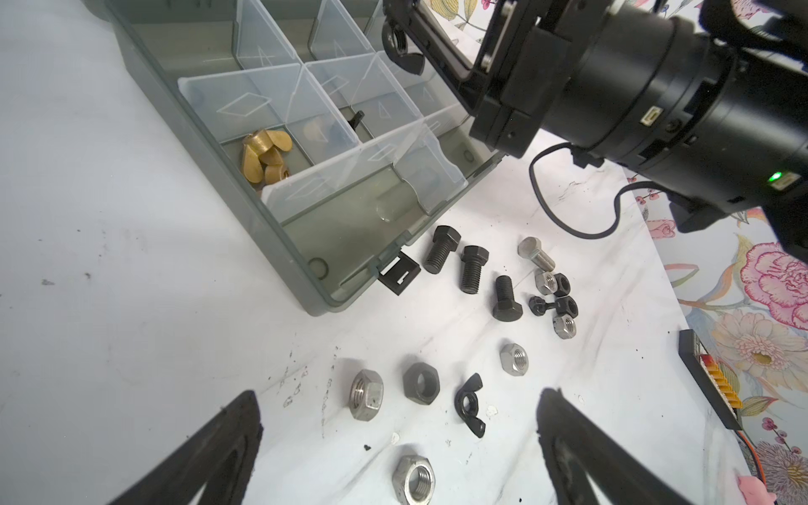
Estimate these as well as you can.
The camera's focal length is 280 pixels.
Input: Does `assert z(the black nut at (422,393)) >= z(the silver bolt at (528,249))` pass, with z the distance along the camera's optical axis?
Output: no
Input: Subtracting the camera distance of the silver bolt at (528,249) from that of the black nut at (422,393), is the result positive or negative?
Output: negative
